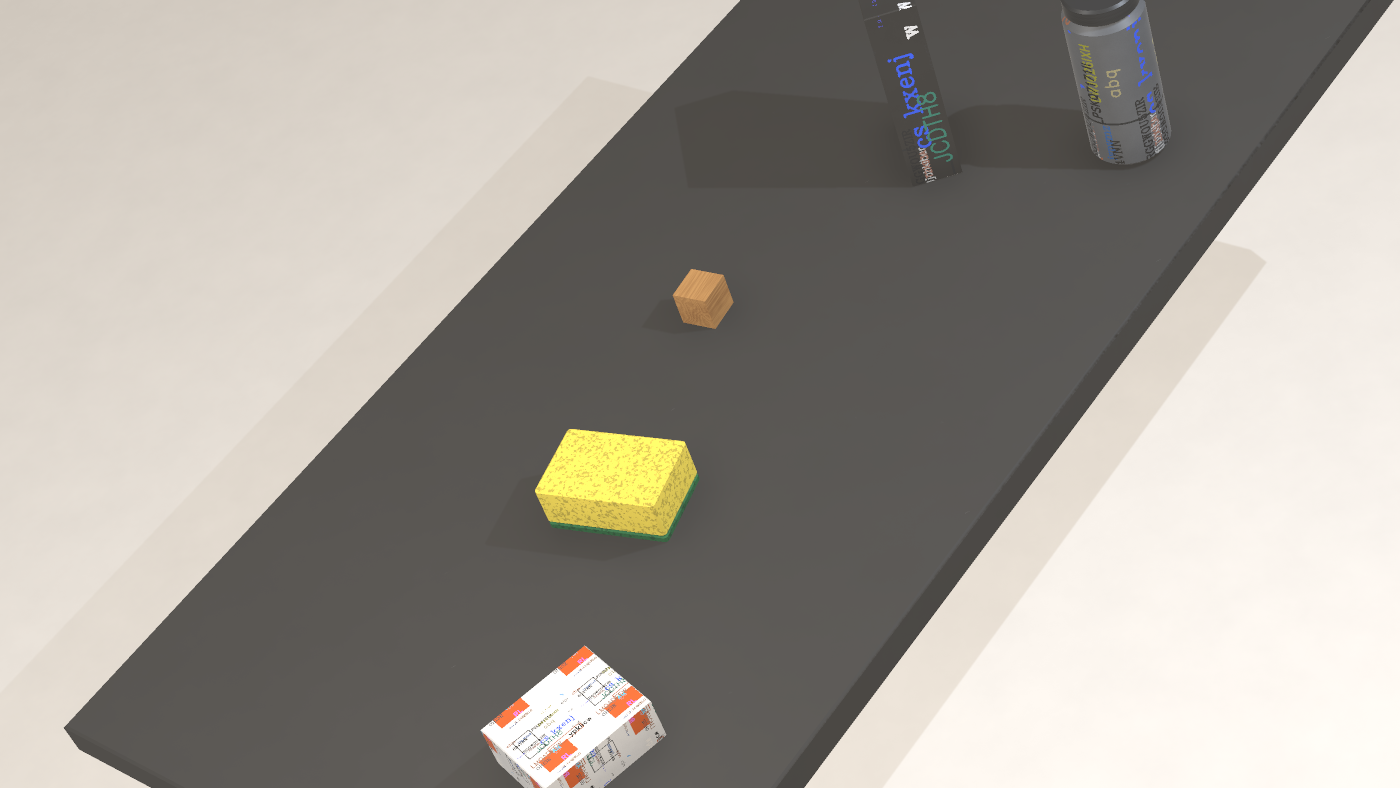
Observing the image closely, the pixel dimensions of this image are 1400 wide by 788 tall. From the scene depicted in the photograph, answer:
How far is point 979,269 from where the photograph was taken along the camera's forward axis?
6.576 ft

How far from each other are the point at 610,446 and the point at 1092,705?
2.406ft

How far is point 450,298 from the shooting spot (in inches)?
123.19

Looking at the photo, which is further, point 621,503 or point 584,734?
point 621,503

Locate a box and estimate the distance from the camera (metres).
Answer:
(574, 727), 1.751 metres

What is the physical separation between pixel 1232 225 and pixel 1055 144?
32.64 inches

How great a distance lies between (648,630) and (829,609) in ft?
0.417

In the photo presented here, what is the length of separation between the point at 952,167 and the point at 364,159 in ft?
4.684

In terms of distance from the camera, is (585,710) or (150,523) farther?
(150,523)

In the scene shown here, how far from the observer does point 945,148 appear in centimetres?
206.7

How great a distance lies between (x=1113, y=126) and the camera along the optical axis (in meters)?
2.008

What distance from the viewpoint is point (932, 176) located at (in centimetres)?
208.5

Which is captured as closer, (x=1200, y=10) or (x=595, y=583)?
(x=595, y=583)

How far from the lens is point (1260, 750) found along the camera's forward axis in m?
2.383

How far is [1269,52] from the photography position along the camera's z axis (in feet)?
6.841

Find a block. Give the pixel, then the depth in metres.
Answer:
[703, 298], 2.022 metres

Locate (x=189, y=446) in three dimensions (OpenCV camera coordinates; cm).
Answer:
(-58.0, 6.0, 307.3)

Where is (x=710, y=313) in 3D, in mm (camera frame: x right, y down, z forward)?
(8, -60, 2029)

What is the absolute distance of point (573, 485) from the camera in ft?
6.247
